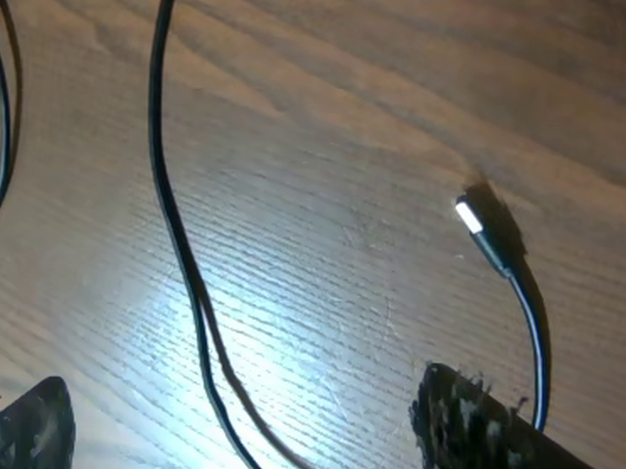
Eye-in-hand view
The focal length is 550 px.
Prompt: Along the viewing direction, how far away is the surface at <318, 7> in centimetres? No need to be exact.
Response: 23 cm

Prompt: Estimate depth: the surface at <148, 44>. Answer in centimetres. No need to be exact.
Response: 24 cm

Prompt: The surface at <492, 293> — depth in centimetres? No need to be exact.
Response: 23 cm

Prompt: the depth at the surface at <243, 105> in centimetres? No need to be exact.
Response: 24 cm

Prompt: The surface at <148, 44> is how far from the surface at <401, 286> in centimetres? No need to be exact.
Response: 16 cm

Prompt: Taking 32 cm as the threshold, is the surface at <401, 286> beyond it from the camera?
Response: no

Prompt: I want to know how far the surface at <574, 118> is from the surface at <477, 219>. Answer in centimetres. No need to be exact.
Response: 5 cm

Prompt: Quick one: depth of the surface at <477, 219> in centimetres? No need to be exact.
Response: 22 cm

